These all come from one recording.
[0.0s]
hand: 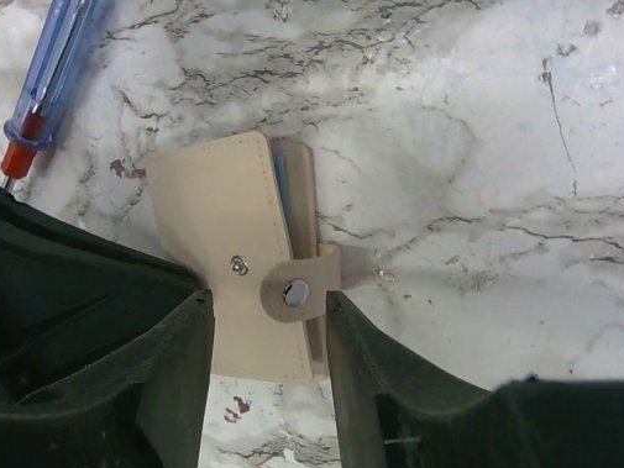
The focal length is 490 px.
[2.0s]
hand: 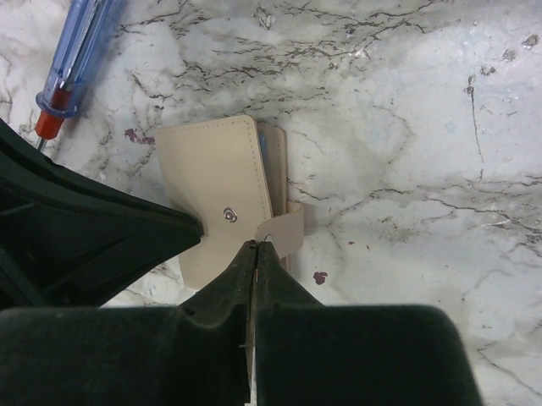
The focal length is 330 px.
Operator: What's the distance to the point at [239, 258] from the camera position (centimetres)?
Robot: Approx. 11.9 cm
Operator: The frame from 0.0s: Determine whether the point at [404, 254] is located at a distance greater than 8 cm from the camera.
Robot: Yes
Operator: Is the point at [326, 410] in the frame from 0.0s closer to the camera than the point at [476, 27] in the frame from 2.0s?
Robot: No
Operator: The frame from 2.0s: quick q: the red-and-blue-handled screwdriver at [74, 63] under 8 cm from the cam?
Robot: No
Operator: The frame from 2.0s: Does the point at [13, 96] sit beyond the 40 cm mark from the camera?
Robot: No
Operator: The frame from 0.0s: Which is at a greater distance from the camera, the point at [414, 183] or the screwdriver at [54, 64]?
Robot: The screwdriver at [54, 64]
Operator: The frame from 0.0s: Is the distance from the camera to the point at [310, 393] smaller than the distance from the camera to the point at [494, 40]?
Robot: No
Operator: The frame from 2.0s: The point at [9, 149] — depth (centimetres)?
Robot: Approx. 13.9 cm
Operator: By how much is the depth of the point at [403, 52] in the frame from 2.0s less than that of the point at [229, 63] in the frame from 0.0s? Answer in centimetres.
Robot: 6.0 cm
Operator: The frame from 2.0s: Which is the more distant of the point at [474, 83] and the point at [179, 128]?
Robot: The point at [179, 128]
